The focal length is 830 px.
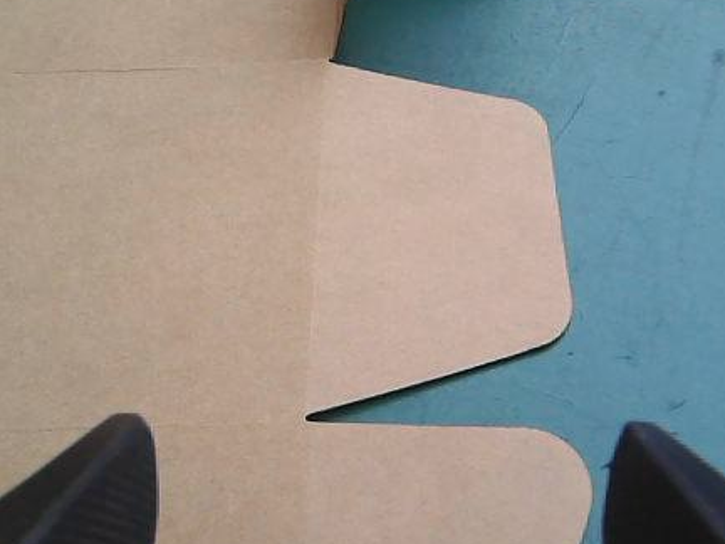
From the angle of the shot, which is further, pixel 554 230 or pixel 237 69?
pixel 237 69

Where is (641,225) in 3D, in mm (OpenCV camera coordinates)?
(112, -19, 332)

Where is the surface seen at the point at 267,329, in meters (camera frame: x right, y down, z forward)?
(-0.036, 0.022, 0.317)

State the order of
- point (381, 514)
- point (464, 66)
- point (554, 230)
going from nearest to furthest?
point (381, 514) < point (554, 230) < point (464, 66)

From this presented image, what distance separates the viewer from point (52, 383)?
0.310 metres

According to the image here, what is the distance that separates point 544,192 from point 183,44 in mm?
198

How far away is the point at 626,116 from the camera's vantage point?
36.8cm

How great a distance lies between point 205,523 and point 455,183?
0.553 ft

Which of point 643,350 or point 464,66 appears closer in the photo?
point 643,350

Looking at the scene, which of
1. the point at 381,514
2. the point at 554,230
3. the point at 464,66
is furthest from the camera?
the point at 464,66

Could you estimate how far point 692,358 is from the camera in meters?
0.297

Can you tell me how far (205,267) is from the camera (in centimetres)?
33.5

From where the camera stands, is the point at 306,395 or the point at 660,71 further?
the point at 660,71

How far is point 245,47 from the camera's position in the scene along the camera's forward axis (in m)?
0.413

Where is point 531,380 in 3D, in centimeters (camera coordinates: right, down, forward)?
(6.0, 3.9, 29.7)

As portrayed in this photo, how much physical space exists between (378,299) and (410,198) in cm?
5.2

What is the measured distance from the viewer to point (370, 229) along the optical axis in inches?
13.41

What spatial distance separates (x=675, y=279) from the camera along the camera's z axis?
31.6cm

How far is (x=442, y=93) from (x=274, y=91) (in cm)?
7.9

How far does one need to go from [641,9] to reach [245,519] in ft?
1.005

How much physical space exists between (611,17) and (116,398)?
0.291 meters

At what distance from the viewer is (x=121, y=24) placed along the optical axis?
431 millimetres

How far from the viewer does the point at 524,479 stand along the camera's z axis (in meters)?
0.276
